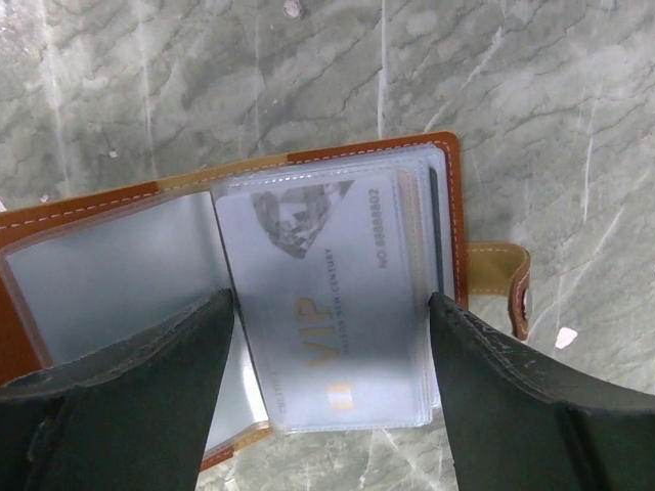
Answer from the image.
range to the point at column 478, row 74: 14.4 cm
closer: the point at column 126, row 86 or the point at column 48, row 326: The point at column 48, row 326
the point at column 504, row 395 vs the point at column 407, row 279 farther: The point at column 407, row 279
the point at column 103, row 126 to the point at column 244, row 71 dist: 4.9 cm
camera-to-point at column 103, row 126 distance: 14.6 cm
